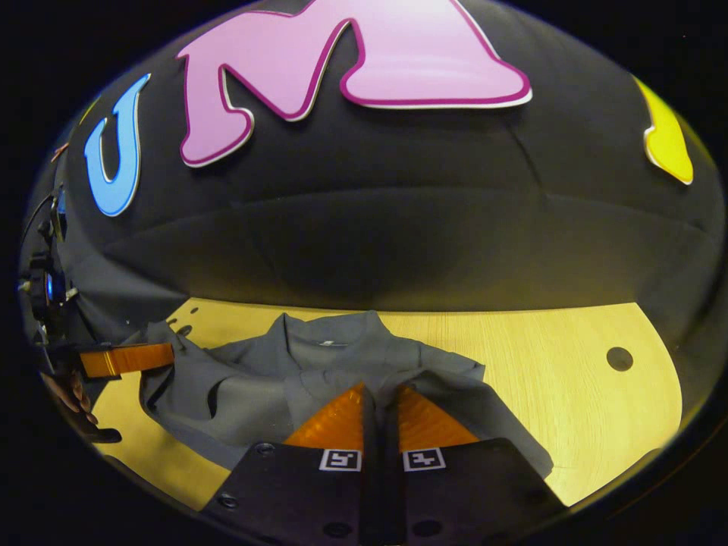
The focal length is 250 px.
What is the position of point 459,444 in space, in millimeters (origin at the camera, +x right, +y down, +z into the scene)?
(36, 75, 67)

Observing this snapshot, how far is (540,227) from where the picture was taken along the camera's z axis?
0.208m

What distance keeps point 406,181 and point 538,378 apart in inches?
12.05

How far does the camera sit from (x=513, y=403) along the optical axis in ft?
0.670

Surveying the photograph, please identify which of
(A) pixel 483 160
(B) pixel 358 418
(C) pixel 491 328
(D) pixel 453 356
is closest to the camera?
(B) pixel 358 418

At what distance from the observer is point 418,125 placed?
0.160 m

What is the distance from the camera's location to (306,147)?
19.0cm

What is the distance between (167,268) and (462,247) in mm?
620

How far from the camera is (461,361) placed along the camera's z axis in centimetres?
26.6

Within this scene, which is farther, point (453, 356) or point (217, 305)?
point (217, 305)

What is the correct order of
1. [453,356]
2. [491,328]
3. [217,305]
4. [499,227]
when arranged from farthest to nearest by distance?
1. [217,305]
2. [491,328]
3. [453,356]
4. [499,227]

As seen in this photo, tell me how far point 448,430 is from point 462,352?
0.248 meters

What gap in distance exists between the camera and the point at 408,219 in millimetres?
240

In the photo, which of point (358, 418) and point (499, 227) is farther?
point (499, 227)

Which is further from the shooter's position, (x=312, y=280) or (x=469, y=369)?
(x=312, y=280)

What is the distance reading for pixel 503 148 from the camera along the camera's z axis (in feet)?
0.514

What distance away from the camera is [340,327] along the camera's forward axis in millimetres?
377

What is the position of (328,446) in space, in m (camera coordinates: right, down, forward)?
(-0.015, 0.077, 0.072)

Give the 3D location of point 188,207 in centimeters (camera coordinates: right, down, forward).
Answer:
(-25.0, -10.7, 26.8)

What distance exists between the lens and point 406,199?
222 mm

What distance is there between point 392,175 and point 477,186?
7.9 centimetres

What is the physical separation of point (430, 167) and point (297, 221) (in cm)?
15.8

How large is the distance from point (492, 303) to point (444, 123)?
0.292 m
